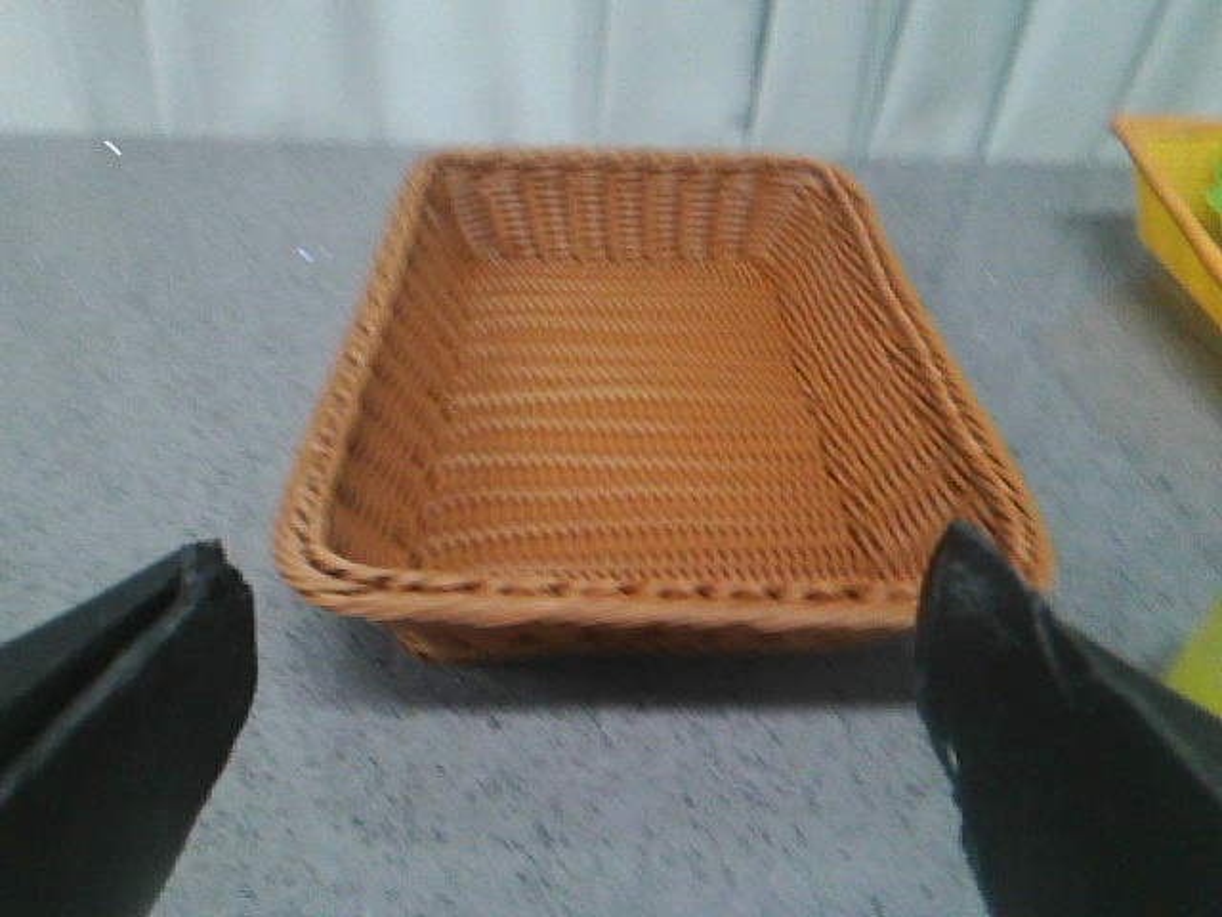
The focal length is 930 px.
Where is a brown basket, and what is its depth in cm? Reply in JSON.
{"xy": [646, 402], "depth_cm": 43.7}
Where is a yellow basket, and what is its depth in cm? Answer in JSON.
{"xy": [1177, 151], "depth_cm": 58.0}
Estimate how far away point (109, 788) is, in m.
0.08
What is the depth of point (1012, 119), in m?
0.72
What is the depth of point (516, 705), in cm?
31.3
